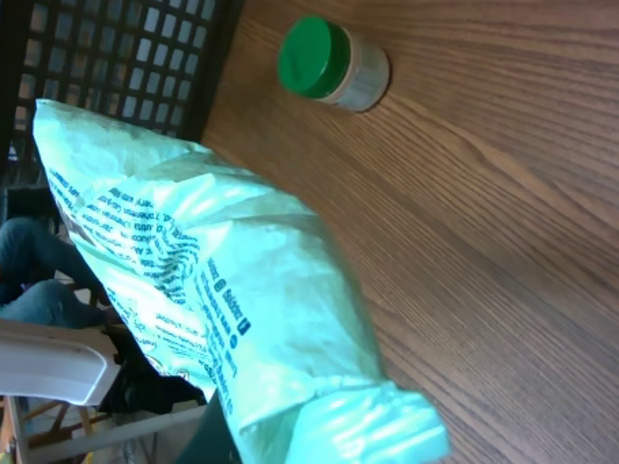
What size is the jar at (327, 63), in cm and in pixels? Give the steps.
Physical span ≈ 10.1 cm
Opposite edges: (283, 45), (386, 89)
Span in the image = √((386 - 283)² + (89 - 45)²) = 112 px
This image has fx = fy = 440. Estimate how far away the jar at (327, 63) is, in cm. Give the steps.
Depth = focal length × physical span / span in the image = 440 × 10.1 / 112 = 39.7 cm
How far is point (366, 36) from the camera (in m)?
0.438
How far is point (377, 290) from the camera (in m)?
0.412
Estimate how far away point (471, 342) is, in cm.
34.4
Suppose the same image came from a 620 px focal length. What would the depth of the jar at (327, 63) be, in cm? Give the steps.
Depth = focal length × physical span / span in the image = 620 × 10.1 / 112 = 55.9 cm
